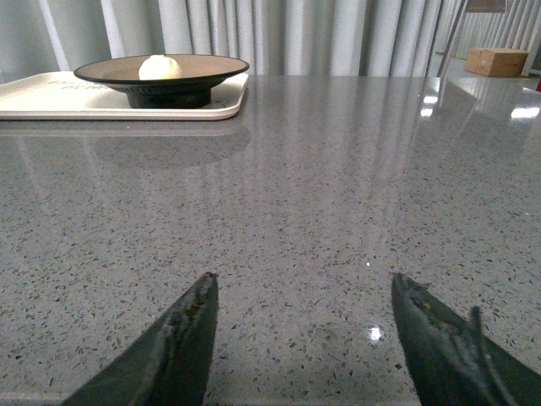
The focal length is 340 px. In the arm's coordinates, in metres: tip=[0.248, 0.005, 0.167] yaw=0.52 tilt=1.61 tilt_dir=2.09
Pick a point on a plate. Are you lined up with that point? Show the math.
Plate: pixel (177, 89)
Where the gripper would land if lowered straight down: (295, 387)
Gap right in the picture ≈ -0.121 m
Gap up in the picture ≈ 0.342 m
Picture right, in the arm's axes = (cos(yaw), sin(yaw)) = (cos(0.52), sin(0.52)) = (0.868, 0.497)
Picture up, in the arm's axes = (-sin(yaw), cos(yaw)) = (-0.497, 0.868)
Move = gap right × picture right + gap up × picture up = -0.121 × (0.868, 0.497) + 0.342 × (-0.497, 0.868) = (-0.275, 0.237) m
Goal = tip + move = (0.248, 0.005) + (-0.275, 0.237) = (-0.027, 0.242) m
Length of the move = √((-0.275)² + 0.237²) = 0.363 m
Lined up (within 0.02 m)? 0.363 ≥ 0.02, so no
